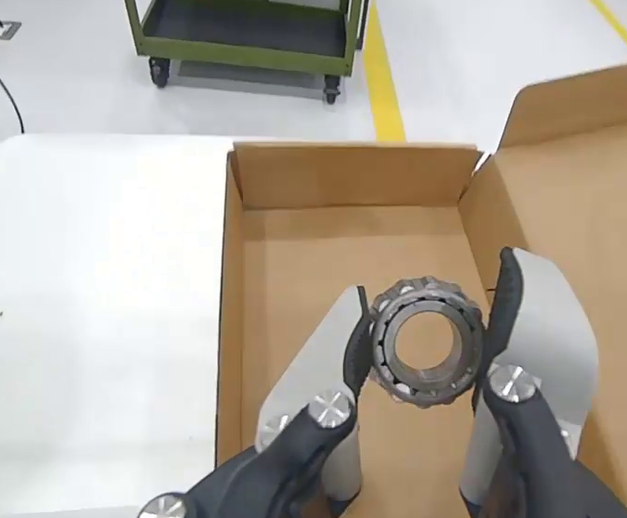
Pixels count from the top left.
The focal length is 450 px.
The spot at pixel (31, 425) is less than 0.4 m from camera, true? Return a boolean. true
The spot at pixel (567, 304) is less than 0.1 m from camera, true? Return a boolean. true
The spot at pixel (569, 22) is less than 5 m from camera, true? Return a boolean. true
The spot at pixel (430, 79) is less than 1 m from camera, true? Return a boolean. false
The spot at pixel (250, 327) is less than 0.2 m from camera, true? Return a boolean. false
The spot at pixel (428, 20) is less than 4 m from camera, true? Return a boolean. true
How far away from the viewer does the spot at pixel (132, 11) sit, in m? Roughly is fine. 1.4 m from the camera.
